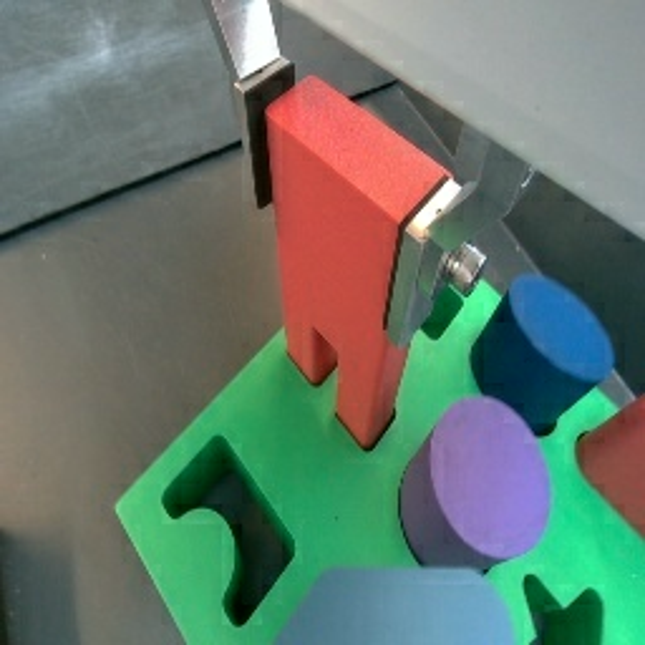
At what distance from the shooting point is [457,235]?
0.10m

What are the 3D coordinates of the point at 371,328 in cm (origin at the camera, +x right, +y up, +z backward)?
(2.1, -0.2, -14.5)

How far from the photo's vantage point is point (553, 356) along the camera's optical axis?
18.3cm

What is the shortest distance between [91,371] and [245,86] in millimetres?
210

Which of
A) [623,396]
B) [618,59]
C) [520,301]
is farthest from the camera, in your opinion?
[623,396]

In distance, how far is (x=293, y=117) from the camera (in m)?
0.13

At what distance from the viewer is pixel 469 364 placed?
23.6 centimetres

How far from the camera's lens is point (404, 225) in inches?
4.42

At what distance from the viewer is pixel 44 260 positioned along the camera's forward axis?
0.996ft

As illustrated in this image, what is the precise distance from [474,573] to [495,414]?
0.08 meters

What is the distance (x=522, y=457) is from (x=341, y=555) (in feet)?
0.29

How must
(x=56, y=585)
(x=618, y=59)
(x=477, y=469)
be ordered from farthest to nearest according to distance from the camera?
(x=56, y=585) > (x=477, y=469) > (x=618, y=59)

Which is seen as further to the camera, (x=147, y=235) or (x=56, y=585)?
(x=147, y=235)

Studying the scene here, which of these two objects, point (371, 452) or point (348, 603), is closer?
point (348, 603)

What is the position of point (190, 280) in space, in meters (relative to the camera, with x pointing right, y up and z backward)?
(-0.097, 0.024, -0.305)

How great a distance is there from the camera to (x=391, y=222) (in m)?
0.11

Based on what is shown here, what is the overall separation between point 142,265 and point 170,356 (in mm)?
68

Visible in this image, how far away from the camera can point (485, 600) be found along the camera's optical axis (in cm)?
9.5

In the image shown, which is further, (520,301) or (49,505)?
(49,505)

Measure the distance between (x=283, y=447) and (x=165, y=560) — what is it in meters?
0.07

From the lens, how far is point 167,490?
0.20 m

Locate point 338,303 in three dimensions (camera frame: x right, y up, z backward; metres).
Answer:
(0.009, 0.006, -0.155)

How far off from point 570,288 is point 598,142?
29.8 centimetres
